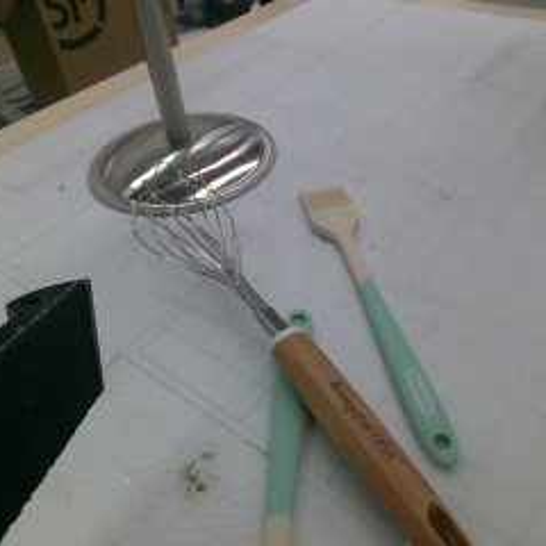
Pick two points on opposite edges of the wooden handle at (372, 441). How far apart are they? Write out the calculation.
Physical size ≈ 1.9 cm
Edges: (349, 459), (387, 430)
Size in pixels = √((387 - 349)² + (459 - 430)²) = 48 px
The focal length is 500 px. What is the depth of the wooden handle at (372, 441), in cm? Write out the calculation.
Distance = focal length · physical size / size in pixels = 500 · 1.9 / 48 = 19.8 cm
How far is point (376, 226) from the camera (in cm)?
31.9
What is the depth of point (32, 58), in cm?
158.9
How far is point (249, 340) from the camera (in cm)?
25.9
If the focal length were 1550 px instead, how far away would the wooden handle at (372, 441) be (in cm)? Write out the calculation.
Distance = focal length · physical size / size in pixels = 1550 · 1.9 / 48 = 61.4 cm
